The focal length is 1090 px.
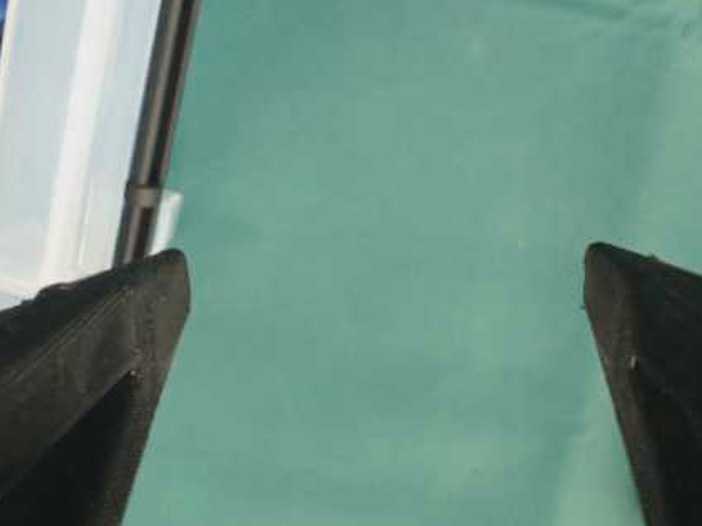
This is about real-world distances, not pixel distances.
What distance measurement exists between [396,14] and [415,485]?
182mm

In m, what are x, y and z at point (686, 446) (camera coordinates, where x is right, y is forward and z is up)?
(0.039, 0.126, -0.021)

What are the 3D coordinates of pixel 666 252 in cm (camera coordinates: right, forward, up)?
(11.3, 38.7, 0.4)

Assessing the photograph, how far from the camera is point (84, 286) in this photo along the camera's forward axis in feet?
0.437

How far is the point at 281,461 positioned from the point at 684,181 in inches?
7.35

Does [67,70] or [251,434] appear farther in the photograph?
[251,434]

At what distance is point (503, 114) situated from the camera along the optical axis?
1.240ft

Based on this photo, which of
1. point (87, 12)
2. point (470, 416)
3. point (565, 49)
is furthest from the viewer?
point (470, 416)

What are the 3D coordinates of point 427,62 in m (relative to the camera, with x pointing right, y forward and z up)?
(0.026, 0.375, 0.070)

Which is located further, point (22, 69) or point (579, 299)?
point (579, 299)

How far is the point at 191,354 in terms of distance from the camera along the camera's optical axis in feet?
1.373

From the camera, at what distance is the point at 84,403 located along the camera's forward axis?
12.0cm

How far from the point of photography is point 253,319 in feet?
1.350

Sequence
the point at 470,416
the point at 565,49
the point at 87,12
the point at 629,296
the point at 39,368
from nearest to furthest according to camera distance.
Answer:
the point at 39,368 < the point at 629,296 < the point at 87,12 < the point at 565,49 < the point at 470,416

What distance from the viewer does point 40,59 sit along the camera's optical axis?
0.697ft

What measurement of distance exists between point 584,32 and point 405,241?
0.319 ft

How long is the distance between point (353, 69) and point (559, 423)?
0.154 metres

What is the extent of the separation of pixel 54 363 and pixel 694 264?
0.316m

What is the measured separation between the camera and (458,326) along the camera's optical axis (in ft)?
1.327

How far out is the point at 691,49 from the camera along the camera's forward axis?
364mm

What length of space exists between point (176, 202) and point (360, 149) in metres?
0.069

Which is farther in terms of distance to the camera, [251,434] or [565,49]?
[251,434]

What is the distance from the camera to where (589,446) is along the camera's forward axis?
1.359ft
